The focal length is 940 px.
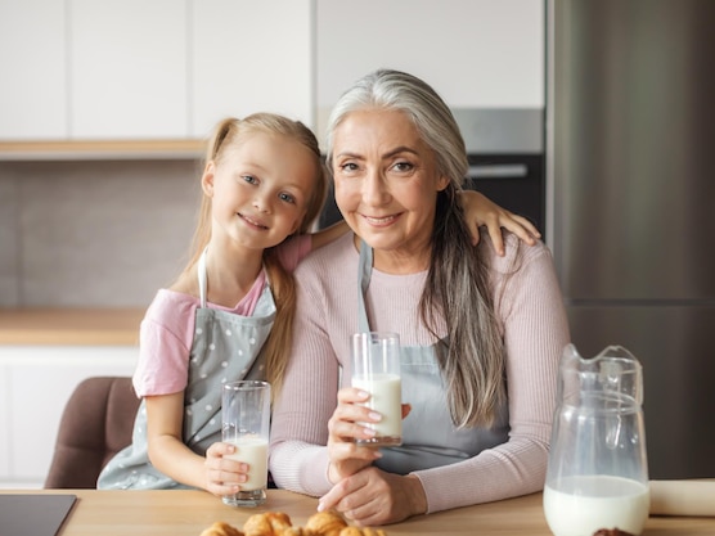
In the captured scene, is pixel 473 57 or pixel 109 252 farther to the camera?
pixel 109 252

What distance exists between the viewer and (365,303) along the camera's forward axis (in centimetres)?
168

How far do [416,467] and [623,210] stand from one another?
1437 mm

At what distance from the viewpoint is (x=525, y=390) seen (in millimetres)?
1515

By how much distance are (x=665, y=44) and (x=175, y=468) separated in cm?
194

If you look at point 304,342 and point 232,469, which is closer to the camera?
point 232,469

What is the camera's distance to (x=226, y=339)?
5.48 feet

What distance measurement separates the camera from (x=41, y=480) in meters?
2.87

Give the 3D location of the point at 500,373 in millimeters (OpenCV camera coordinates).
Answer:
(237, 174, 1548)

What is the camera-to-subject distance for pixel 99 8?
3055 millimetres

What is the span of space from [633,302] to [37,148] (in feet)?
6.50

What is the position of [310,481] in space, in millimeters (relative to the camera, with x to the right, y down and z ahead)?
(-69, 314, 1375)

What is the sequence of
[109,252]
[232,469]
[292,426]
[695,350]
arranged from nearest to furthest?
[232,469] → [292,426] → [695,350] → [109,252]

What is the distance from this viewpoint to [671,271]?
2.72 meters

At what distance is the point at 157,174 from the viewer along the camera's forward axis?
3.53 metres

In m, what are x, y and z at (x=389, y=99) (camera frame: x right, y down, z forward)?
(0.05, -0.28, 1.56)

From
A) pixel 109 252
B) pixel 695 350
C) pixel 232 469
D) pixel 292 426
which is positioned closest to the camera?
pixel 232 469

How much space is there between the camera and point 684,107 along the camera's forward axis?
270 centimetres

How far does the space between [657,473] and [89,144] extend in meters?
2.08

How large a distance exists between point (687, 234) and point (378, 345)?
1814 mm

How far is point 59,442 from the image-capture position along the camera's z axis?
6.20 ft

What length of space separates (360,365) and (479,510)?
0.30m
